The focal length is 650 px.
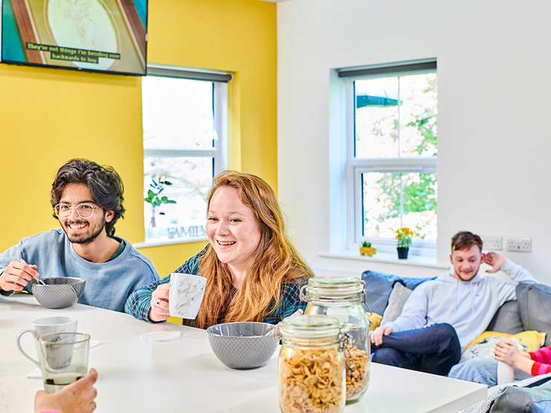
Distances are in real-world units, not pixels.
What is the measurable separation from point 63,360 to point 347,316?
46cm

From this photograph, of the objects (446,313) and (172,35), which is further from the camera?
(172,35)

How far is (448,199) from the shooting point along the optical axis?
4014mm

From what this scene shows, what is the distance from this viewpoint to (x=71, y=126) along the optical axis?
3.77m

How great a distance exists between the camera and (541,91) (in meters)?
3.60

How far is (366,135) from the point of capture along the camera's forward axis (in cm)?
454

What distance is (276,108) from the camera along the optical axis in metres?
4.82

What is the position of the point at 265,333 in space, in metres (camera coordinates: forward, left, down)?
(1.31, 0.02, 0.26)

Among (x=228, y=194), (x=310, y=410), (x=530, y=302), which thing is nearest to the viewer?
(x=310, y=410)

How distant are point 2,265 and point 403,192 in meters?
2.86

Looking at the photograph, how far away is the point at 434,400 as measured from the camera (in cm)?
108

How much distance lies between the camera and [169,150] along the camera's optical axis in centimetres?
436

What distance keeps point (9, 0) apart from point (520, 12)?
9.17ft

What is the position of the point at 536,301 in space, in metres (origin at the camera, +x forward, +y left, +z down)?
(3.26, -1.30, 0.47)

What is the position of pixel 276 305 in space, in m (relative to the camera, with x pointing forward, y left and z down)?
(1.65, 0.00, 0.25)

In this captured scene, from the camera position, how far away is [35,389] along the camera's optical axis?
3.73 feet

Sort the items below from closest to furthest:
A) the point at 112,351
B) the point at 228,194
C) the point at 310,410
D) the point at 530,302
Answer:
1. the point at 310,410
2. the point at 112,351
3. the point at 228,194
4. the point at 530,302

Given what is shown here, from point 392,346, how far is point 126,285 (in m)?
1.48

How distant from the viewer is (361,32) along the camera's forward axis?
14.2 ft

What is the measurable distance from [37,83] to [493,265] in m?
2.73

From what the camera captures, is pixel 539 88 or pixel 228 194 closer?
pixel 228 194

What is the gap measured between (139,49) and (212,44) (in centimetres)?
63

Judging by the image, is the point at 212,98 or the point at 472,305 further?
the point at 212,98
